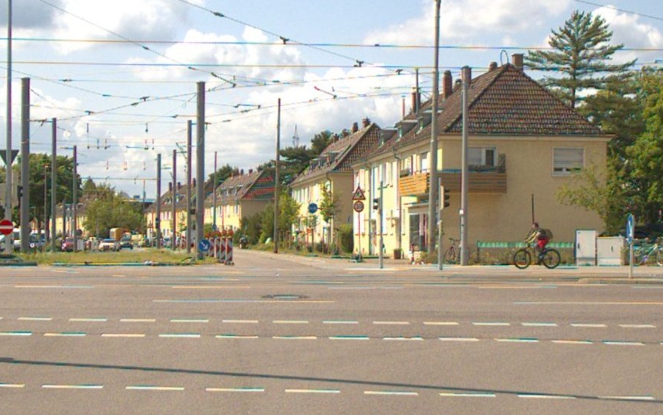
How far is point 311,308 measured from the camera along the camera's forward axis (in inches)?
739

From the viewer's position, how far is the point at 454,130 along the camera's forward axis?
208ft

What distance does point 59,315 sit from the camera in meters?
17.5

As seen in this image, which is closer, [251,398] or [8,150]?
[251,398]

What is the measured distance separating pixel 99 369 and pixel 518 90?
55981 mm

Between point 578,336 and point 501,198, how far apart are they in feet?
158

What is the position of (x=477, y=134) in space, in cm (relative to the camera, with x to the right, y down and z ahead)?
(758, -357, 6324)

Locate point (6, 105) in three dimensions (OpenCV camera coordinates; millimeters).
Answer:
(-13056, -3911, 48730)

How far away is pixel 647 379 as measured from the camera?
1204cm

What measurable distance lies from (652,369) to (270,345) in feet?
14.0

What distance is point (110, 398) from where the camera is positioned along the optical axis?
405 inches

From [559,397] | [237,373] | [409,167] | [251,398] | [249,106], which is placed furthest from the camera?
[409,167]

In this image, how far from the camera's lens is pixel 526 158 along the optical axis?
6388 centimetres

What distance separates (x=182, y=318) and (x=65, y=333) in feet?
7.76

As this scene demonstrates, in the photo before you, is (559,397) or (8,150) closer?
(559,397)

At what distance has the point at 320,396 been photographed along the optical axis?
10521 millimetres

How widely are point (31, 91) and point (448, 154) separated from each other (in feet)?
70.0

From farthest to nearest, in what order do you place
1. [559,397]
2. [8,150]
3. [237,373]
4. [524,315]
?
[8,150]
[524,315]
[237,373]
[559,397]

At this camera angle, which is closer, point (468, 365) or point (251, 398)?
point (251, 398)

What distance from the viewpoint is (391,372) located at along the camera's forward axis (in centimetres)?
1220

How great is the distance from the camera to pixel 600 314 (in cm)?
1853

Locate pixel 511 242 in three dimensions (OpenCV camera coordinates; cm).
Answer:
(784, 145, 5316)

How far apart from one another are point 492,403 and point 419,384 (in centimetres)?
118
